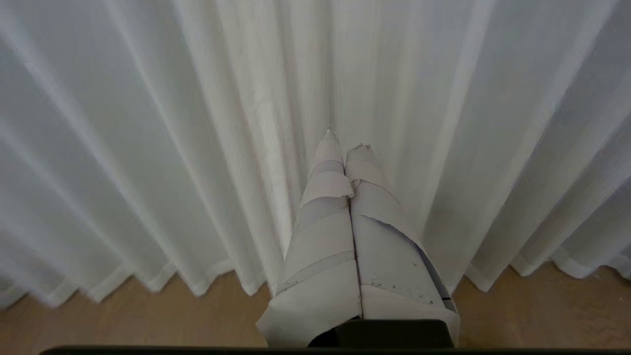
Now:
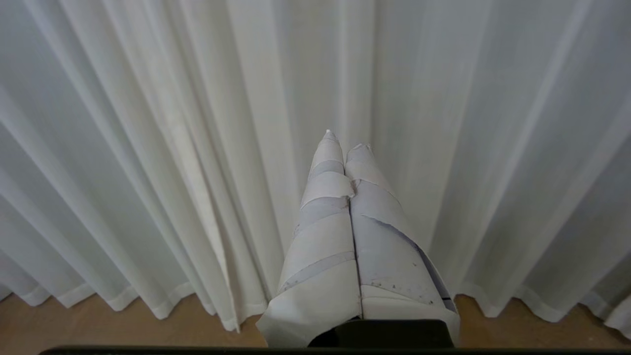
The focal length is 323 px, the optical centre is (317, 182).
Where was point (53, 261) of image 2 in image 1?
[91, 245]
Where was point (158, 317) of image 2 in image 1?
[199, 295]
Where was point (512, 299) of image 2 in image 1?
[543, 261]
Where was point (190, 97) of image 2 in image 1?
[264, 69]
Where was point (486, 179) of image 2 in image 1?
[553, 147]
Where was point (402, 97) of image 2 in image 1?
[482, 65]
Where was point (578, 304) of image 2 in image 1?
[605, 267]
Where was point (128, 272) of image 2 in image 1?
[172, 253]
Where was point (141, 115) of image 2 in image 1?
[211, 89]
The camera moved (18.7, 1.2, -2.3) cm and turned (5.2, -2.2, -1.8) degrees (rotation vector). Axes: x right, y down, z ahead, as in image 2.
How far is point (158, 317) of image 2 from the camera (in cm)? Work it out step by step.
Same point in image 1: (199, 295)
Lens distortion: small
Corrected for the turn = (199, 295) rotated by (-5.2, 2.2, 1.8) degrees = (205, 324)
Shift in x = 205 − 158 = 47 px
Pixels from centre = 205 − 317 = -112 px
Depth = (focal length × move right − pixels from centre × move ahead) / shift = (323 × 18.7 − (-112) × (-2.3)) / 47 = (6040.1 − 257.6) / 47 = 5782.5 / 47 = 123.0 cm
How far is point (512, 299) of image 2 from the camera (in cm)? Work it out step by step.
Same point in image 1: (543, 261)
Lens distortion: small
Corrected for the turn = (543, 261) rotated by (-5.2, 2.2, 1.8) degrees = (566, 303)
Shift in x = 566 − 512 = 54 px
Pixels from centre = 566 − 317 = 249 px
Depth = (focal length × move right − pixels from centre × move ahead) / shift = (323 × 18.7 − 249 × (-2.3)) / 54 = (6040.1 − (-572.7)) / 54 = 6612.8 / 54 = 122.5 cm
